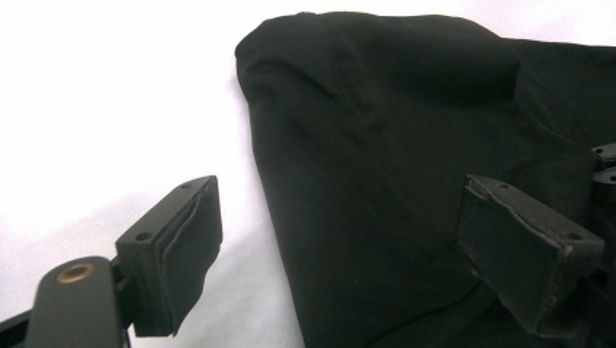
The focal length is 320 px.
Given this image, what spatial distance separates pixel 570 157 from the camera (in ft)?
0.588

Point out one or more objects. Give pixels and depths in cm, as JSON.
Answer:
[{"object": "cloth", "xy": [392, 131], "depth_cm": 17.3}]

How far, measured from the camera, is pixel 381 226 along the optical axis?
0.137 meters

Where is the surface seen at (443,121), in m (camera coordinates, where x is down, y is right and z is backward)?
(-0.031, 0.082, -0.187)

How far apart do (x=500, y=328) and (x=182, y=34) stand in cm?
22.0

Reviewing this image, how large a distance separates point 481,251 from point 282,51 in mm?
141

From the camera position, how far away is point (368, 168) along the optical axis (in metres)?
0.151

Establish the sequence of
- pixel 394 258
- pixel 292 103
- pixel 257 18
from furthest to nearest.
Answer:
pixel 257 18
pixel 292 103
pixel 394 258

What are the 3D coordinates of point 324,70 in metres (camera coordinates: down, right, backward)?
(-0.057, 0.010, -0.174)

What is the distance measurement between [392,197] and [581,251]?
0.298 feet

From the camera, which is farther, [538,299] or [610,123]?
[610,123]

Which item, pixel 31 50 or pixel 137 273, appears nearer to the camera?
pixel 137 273

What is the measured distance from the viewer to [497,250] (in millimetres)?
74

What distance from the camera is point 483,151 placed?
18.1 cm

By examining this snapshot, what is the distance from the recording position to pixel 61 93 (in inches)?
6.03

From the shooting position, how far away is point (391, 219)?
14.1 centimetres

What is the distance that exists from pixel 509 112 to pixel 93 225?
9.21 inches

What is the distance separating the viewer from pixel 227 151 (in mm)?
156
